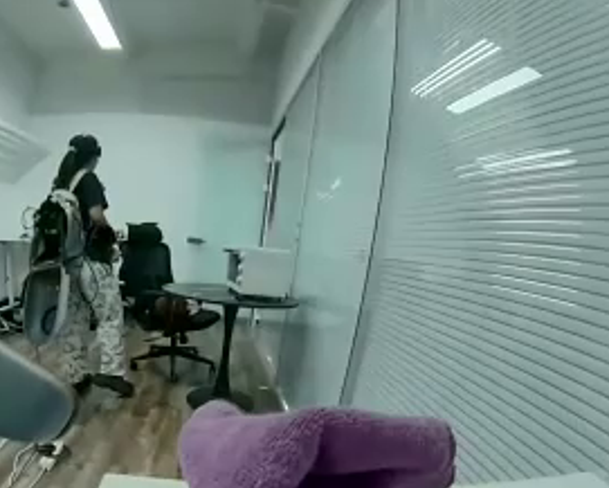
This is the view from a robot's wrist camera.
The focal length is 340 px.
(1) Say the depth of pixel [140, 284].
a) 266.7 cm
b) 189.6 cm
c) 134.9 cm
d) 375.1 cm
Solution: a)
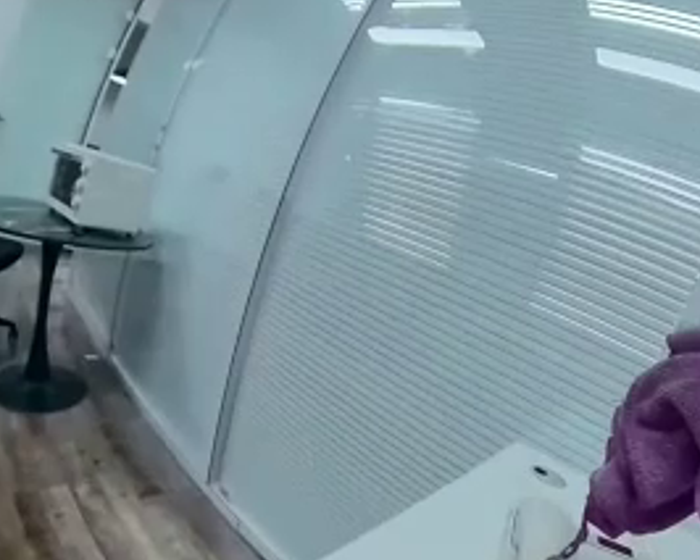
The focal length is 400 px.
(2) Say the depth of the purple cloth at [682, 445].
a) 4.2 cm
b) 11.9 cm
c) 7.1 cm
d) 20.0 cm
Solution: b)
